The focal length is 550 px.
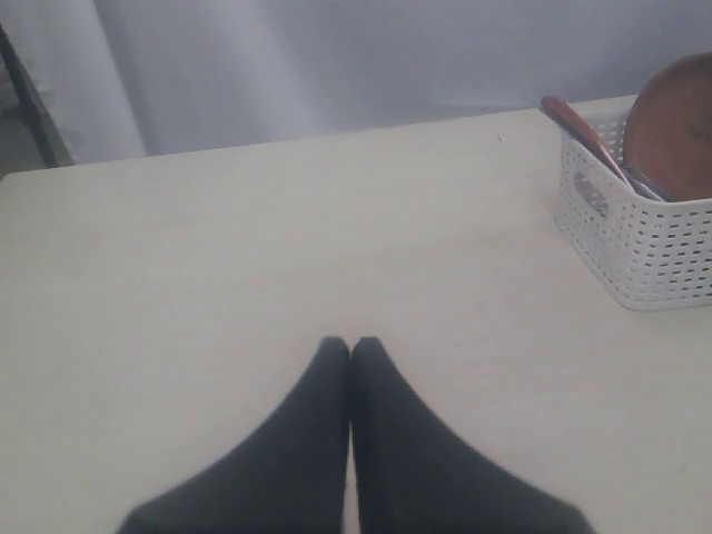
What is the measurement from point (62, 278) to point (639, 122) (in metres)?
0.48

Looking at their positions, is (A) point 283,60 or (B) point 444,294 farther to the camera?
(A) point 283,60

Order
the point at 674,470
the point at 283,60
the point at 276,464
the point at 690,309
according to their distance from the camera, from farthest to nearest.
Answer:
the point at 283,60, the point at 690,309, the point at 674,470, the point at 276,464

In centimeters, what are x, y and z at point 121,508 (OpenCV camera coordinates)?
(-12.0, 13.8, 28.5)

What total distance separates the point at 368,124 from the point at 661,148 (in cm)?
38.5

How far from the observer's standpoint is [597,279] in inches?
15.80

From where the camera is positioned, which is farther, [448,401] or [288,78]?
[288,78]

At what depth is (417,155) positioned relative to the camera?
23.52 inches

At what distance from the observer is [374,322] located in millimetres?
384

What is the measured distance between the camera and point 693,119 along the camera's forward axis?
16.00 inches

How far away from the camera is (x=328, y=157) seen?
0.61 metres

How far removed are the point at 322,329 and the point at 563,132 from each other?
0.768 ft

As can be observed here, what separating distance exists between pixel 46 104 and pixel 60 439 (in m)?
0.53

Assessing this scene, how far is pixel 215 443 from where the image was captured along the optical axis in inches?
12.32

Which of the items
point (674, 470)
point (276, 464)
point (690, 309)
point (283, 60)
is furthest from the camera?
point (283, 60)

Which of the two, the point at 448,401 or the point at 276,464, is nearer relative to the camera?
the point at 276,464

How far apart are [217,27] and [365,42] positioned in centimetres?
17.5

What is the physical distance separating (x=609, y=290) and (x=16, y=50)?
706 mm

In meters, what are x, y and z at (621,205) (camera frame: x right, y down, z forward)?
(0.171, -0.024, 0.352)

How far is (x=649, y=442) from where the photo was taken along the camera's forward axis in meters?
0.29

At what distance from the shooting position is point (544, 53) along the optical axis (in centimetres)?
69.9

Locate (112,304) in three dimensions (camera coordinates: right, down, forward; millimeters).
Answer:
(-186, 48, 425)

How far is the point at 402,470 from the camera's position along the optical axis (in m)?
0.07
